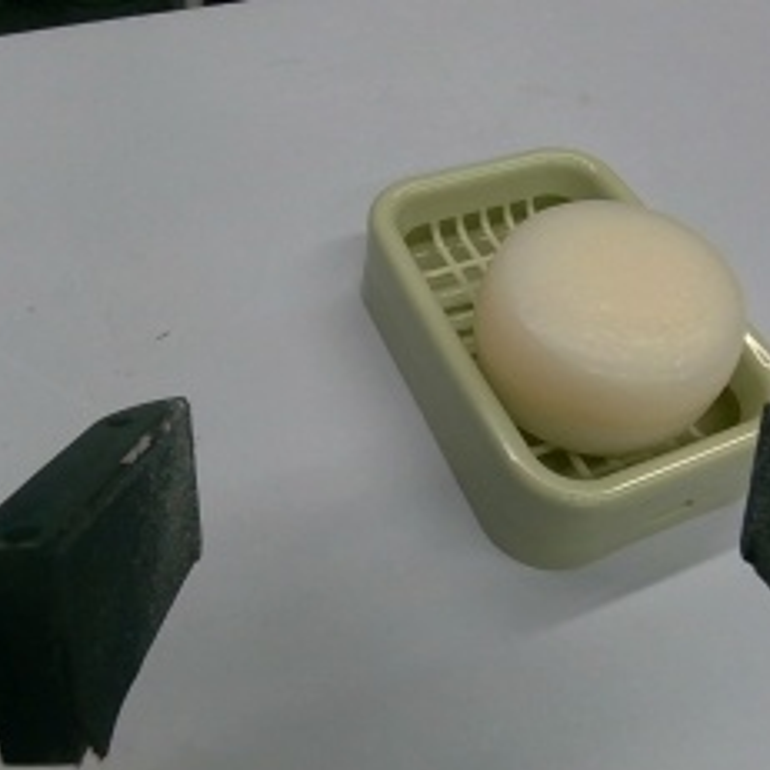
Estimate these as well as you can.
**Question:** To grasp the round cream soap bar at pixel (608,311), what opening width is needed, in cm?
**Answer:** 6.2 centimeters

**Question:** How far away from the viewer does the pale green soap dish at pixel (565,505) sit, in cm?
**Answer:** 16.6 centimeters

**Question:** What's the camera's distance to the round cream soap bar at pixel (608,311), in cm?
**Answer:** 17.1 centimeters

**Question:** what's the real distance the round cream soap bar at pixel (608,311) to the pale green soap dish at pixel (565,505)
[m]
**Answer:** 0.047 meters

